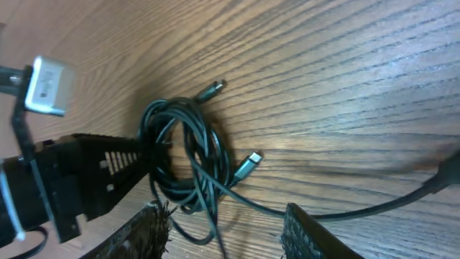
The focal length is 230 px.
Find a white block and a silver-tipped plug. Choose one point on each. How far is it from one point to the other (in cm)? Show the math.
White block: at (49, 85), depth ~ 17.0 cm
Silver-tipped plug: at (245, 165), depth ~ 19.0 cm
Offset in the image plane ~ 15.8 cm
Depth offset = 19.0 - 17.0 = 2.0 cm
Distance = sqrt(offset in the image plane**2 + depth offset**2) = sqrt(15.8**2 + 2.0**2) = 15.9 cm
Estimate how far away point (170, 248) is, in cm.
26.4
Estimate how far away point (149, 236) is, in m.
0.07
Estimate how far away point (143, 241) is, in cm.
6.7
